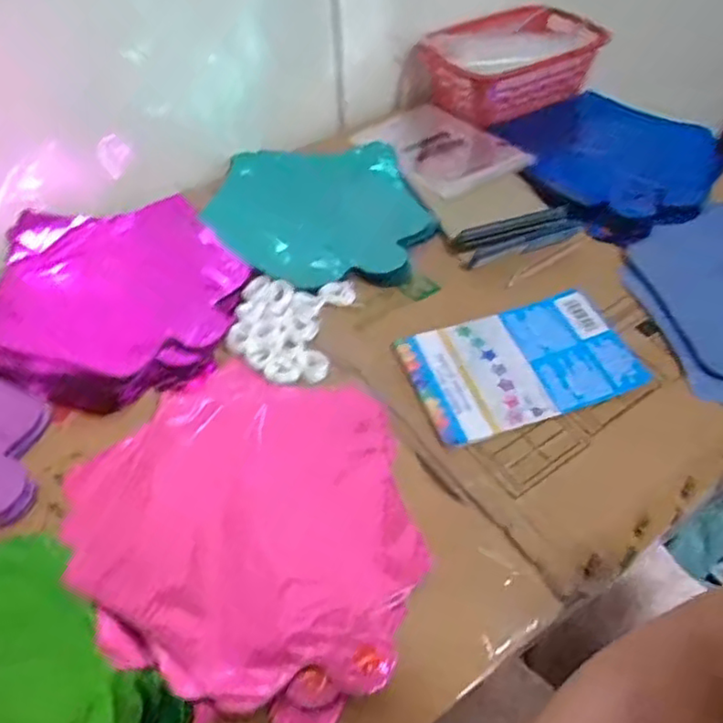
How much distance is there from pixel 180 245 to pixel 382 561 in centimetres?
39.5

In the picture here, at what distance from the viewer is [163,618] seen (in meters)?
0.433

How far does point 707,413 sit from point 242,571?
397 mm

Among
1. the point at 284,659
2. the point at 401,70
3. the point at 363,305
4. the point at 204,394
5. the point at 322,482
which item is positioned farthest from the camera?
the point at 401,70

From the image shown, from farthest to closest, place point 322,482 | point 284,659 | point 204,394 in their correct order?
point 204,394 > point 322,482 > point 284,659

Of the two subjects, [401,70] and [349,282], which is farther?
[401,70]

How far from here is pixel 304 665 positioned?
407mm

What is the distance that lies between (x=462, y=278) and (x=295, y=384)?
211 mm

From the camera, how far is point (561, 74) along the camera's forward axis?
3.068 ft

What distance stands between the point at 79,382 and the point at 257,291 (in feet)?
0.569

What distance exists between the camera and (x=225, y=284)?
2.106 feet

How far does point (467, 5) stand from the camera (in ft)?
2.837

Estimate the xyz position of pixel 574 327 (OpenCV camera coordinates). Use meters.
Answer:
(0.193, -0.031, 0.610)

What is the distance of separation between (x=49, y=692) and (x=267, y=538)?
0.155 m

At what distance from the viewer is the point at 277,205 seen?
2.369 ft

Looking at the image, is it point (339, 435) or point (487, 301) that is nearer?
point (339, 435)

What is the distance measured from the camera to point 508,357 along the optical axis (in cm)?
58.2

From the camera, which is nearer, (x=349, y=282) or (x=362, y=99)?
(x=349, y=282)

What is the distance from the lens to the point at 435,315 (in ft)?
2.078

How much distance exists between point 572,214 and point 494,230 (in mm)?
91

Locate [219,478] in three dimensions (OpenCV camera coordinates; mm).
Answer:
(-105, 87, 497)

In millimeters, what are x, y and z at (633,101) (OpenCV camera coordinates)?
(498, -474, 1228)

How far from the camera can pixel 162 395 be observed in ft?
1.796
